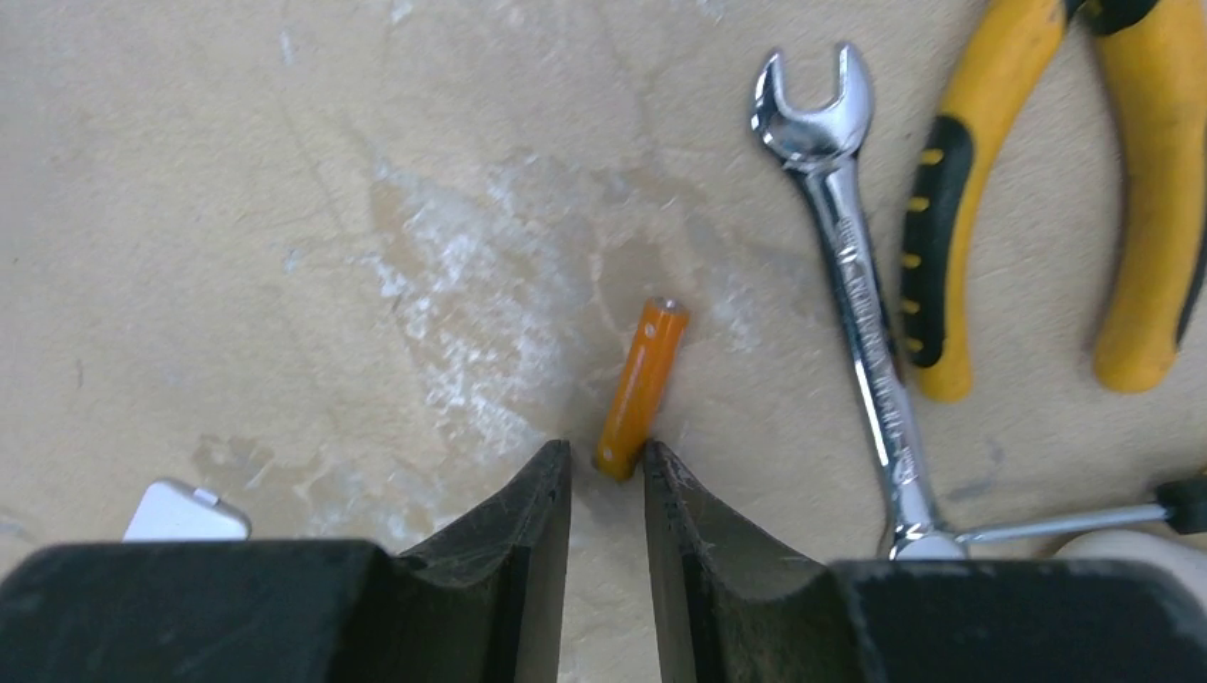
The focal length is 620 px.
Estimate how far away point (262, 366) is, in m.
0.15
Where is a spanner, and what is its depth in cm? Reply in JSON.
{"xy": [810, 138], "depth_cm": 12.5}
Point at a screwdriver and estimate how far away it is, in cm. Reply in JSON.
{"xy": [1170, 512], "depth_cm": 14.1}
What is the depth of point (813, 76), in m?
0.12
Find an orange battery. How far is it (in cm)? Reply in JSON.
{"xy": [663, 316], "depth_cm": 13.6}
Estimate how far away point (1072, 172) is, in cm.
12.8
